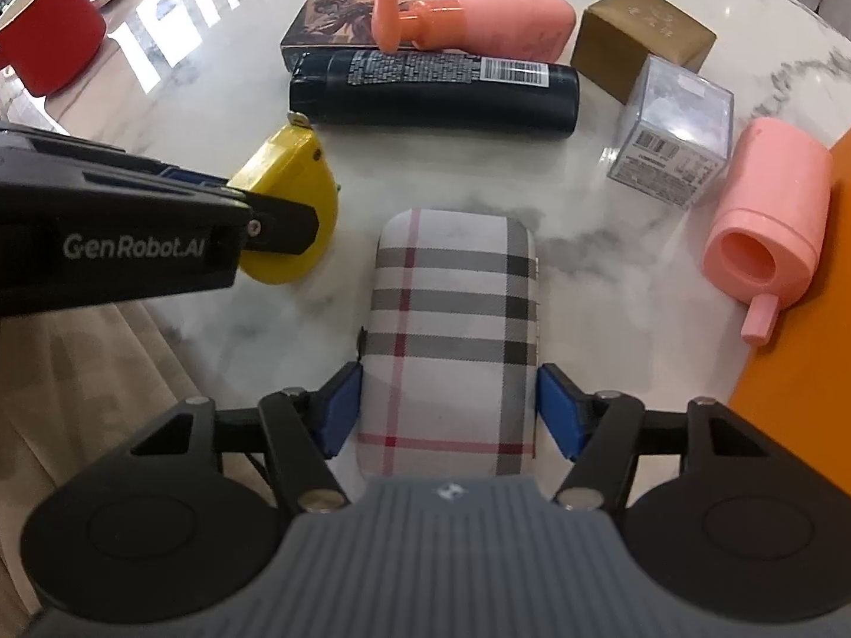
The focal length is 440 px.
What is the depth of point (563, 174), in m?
0.198
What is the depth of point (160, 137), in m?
0.210
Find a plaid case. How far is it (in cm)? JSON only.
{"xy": [454, 326], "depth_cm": 13.4}
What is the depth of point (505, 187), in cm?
19.5
